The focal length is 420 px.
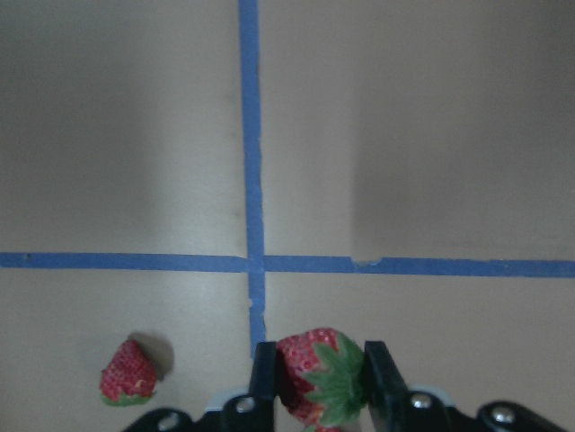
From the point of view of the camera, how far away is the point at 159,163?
0.748ft

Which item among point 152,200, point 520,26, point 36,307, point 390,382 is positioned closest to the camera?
point 390,382

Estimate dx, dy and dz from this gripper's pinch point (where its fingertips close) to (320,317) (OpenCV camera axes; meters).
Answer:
(0.006, 0.000, 0.081)

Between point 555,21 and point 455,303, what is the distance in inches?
5.91

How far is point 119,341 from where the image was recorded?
25.6 cm

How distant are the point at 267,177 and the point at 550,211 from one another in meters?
0.150

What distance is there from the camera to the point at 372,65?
0.683 ft

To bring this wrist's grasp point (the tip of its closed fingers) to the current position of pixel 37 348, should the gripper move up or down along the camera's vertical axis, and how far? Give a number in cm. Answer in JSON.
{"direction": "down", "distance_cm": 2.5}

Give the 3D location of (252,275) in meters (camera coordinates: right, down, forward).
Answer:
(-0.021, 0.034, 0.239)

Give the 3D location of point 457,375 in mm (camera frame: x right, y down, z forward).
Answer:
(99, 92, 243)

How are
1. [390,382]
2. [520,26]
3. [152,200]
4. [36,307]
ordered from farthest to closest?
[36,307] > [152,200] > [520,26] > [390,382]

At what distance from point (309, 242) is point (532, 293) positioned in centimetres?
12.5

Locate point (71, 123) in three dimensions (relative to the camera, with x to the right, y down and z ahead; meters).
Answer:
(-0.118, -0.051, 0.227)

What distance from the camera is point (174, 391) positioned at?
0.261 m

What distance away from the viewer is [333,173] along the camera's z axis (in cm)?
22.2

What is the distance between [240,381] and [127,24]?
210 mm

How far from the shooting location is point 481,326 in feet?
0.771

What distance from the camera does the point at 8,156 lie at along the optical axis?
0.767 feet

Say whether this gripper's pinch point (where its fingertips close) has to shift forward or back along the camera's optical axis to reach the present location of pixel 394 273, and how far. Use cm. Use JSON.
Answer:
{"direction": "forward", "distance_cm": 7.1}

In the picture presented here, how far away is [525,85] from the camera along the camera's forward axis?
20.5 cm

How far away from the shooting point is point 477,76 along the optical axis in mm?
206

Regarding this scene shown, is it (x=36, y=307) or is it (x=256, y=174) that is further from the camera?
(x=36, y=307)

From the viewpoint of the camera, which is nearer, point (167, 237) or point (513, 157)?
point (513, 157)

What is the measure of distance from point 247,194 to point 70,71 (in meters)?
0.114

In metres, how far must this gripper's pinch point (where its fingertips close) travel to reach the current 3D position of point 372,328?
0.088

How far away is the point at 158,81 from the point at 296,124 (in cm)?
7.6
